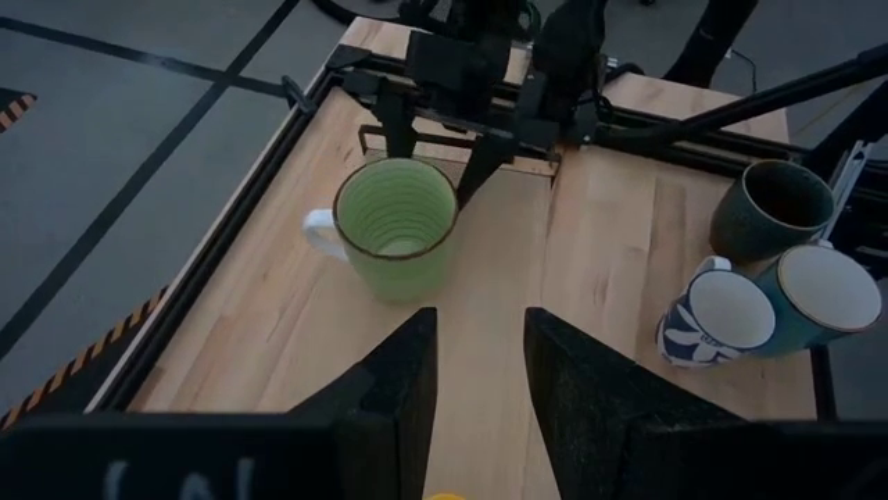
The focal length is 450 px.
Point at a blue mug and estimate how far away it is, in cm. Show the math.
Location: (819, 286)
Edges: (797, 246), (823, 344)
Size in pixels = sqrt((823 - 797)**2 + (344 - 246)**2) = 101 px
True size ~ 10.0 cm
Distance = focal length * true size / size in pixels = 450 * 10.0 / 101 = 44.6 cm
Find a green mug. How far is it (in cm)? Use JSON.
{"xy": [390, 217], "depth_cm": 39.0}
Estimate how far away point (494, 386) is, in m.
0.500
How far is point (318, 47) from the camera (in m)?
2.056
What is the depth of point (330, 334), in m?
0.527
